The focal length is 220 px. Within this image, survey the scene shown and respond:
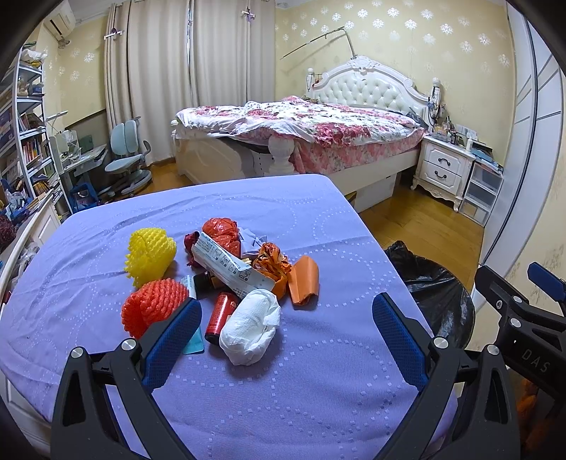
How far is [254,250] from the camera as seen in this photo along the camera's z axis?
264 millimetres

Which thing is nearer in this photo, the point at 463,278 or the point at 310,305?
the point at 310,305

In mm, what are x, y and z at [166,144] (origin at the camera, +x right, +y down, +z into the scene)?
(-1556, -1224, 2357)

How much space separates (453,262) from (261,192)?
1.291 m

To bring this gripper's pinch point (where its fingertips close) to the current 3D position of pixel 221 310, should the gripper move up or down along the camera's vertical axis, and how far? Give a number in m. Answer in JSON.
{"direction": "down", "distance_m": 0.033}

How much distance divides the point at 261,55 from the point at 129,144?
2.271 meters

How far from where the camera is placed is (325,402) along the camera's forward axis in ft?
0.451

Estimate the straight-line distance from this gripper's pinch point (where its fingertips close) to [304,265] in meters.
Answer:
0.109

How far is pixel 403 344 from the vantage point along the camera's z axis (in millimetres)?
74

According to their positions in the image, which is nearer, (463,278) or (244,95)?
(463,278)

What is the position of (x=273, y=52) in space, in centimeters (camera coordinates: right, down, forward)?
(-16.5, -287.9, 246.0)

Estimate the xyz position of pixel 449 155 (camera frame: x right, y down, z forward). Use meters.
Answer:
(1.420, -0.715, 1.369)

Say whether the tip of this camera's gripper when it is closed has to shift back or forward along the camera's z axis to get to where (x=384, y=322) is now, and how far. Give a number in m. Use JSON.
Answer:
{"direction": "back", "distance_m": 0.035}

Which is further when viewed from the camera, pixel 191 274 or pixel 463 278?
pixel 463 278

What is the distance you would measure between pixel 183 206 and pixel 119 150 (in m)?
2.320

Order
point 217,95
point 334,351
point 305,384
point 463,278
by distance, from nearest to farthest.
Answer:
point 305,384 < point 334,351 < point 463,278 < point 217,95

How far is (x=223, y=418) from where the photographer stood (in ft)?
0.412

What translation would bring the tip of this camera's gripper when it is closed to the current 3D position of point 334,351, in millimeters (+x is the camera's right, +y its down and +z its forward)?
(45, 68, 44)

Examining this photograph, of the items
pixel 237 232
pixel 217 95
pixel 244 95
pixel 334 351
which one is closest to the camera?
pixel 334 351

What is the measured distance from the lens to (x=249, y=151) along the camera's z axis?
95.4 cm

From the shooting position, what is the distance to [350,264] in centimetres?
26.1

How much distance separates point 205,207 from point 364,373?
0.363m

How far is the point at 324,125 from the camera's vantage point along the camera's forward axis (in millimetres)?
852

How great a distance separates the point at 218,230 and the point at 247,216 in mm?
100

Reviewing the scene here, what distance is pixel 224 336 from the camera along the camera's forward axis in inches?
6.15

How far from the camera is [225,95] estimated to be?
2466 mm

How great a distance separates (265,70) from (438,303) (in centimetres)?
355.2
